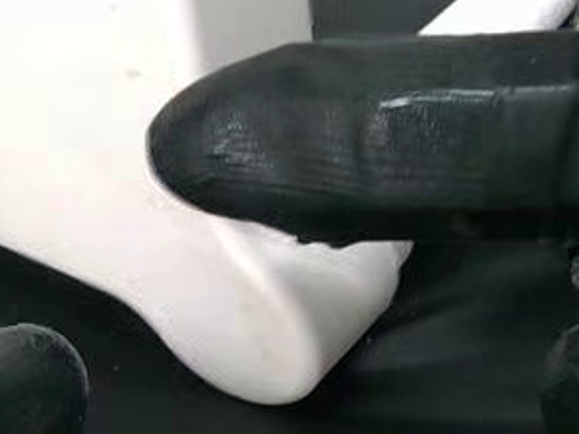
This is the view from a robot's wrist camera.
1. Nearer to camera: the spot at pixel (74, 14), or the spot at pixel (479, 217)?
The spot at pixel (479, 217).
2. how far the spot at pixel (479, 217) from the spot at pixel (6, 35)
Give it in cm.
10.5 centimetres.
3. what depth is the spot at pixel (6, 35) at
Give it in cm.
16.2 centimetres.
